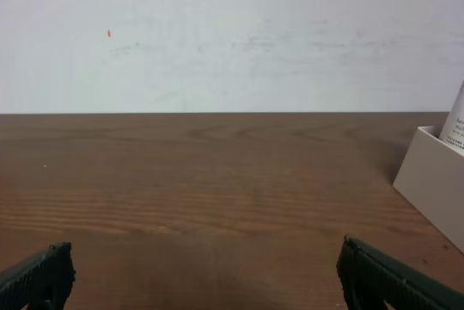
how far forward must the claw go to be level with the white tube
[cm] About 20.5cm.
to reach the white tube do the jaws go right? True or false? True.
